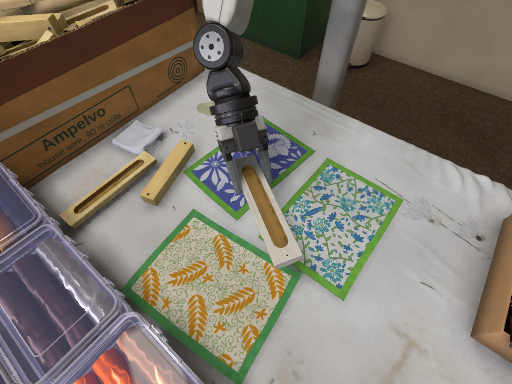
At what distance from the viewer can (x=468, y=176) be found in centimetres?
54.3

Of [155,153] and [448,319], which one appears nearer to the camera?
[448,319]

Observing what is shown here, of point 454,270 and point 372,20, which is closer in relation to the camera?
point 454,270

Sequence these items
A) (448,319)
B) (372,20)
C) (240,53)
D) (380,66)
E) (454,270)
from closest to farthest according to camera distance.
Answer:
(240,53) → (448,319) → (454,270) → (372,20) → (380,66)

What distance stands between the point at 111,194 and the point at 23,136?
6.90 inches

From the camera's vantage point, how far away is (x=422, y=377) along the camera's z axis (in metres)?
0.36

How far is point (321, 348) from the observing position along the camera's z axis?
37.9 centimetres

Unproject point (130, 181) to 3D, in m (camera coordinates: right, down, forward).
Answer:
(-0.241, -0.020, 0.520)

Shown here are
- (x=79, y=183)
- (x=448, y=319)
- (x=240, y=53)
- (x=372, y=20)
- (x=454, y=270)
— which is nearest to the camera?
(x=240, y=53)

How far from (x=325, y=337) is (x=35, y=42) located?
2.229 ft

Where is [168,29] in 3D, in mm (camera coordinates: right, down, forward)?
(-192, -356, 594)

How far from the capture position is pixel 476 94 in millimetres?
1886

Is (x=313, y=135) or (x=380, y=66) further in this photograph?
(x=380, y=66)

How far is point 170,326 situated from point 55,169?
1.329 ft

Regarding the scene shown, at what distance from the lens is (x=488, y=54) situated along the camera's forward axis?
1.76 meters

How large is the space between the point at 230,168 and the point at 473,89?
2.30m

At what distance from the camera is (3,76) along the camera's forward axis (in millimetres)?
412

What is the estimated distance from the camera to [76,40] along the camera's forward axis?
46.5 centimetres

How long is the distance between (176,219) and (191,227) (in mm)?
35

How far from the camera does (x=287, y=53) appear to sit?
2.15 m

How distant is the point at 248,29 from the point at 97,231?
2235 mm

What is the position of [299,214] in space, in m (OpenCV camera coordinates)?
(0.080, 0.041, 0.496)

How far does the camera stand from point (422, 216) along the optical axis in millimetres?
496
